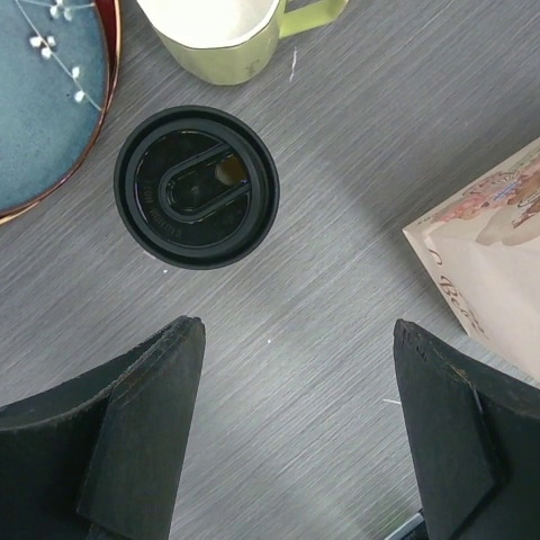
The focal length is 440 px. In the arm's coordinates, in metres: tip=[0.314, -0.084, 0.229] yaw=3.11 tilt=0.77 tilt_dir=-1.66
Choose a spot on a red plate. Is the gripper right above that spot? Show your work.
Red plate: pixel (114, 32)
Where the gripper would land: (283, 264)
Error right in the picture ≈ -0.116 m
Error up in the picture ≈ 0.164 m
Picture right, in the arm's axes = (cos(yaw), sin(yaw)) = (cos(3.11), sin(3.11)) = (-1.000, 0.032)
Picture up, in the arm's axes = (-sin(yaw), cos(yaw)) = (-0.032, -1.000)
Move = error right × picture right + error up × picture up = -0.116 × (-1.000, 0.032) + 0.164 × (-0.032, -1.000) = (0.111, -0.168) m
New position = tip + move = (0.314, -0.084) + (0.111, -0.168) = (0.425, -0.252) m
Distance to move = √(0.111² + (-0.168)²) = 0.201 m
Lined up (within 0.02 m)? 0.201 ≥ 0.02, so no
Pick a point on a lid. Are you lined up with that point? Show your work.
Lid: pixel (196, 187)
Where the gripper would land: (283, 264)
Error right in the picture ≈ -0.048 m
Error up in the picture ≈ 0.054 m
Picture right, in the arm's axes = (cos(yaw), sin(yaw)) = (cos(3.11), sin(3.11)) = (-1.000, 0.032)
Picture up, in the arm's axes = (-sin(yaw), cos(yaw)) = (-0.032, -1.000)
Move = error right × picture right + error up × picture up = -0.048 × (-1.000, 0.032) + 0.054 × (-0.032, -1.000) = (0.046, -0.056) m
New position = tip + move = (0.314, -0.084) + (0.046, -0.056) = (0.360, -0.140) m
Distance to move = √(0.046² + (-0.056)²) = 0.072 m
Lined up (within 0.02 m)? 0.072 ≥ 0.02, so no
